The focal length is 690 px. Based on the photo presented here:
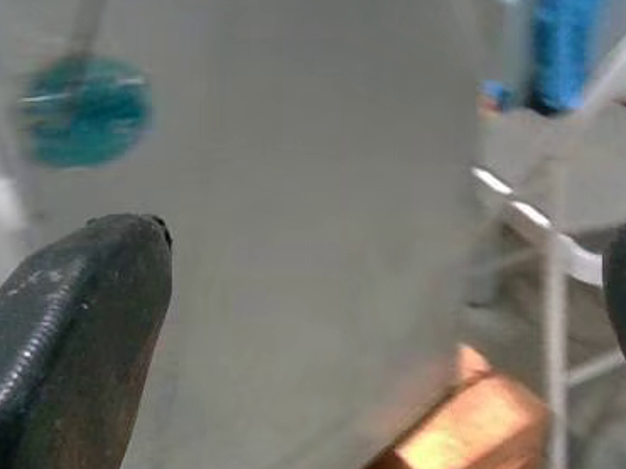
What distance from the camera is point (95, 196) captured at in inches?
16.61

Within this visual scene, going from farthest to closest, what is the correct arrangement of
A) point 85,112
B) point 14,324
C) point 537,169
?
point 537,169, point 85,112, point 14,324

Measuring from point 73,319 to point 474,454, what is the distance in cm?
82.5

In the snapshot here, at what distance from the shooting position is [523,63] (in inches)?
41.01

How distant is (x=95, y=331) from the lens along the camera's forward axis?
74 millimetres

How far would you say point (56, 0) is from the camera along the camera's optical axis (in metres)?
0.363

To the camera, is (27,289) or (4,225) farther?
(4,225)

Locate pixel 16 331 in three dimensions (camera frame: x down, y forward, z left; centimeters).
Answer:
(0.9, 6.8, 2.8)

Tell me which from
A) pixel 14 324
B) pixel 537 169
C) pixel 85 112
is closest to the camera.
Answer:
pixel 14 324

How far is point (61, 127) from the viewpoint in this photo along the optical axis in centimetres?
39.2

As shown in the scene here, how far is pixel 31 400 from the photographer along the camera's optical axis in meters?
0.063

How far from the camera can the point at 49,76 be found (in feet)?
1.236

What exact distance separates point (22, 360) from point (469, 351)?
92.4 centimetres

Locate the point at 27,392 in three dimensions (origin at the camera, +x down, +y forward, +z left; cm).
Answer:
(1.4, 6.3, 2.5)

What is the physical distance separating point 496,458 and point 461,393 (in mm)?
89

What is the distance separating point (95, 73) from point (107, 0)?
0.133 ft

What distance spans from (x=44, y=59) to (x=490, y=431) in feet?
2.250

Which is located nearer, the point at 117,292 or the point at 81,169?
the point at 117,292

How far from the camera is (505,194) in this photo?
34.62 inches

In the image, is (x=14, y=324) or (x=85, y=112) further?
(x=85, y=112)

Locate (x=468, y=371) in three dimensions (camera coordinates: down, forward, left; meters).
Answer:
(0.183, 0.918, -0.207)

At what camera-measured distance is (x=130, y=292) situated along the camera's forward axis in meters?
0.084
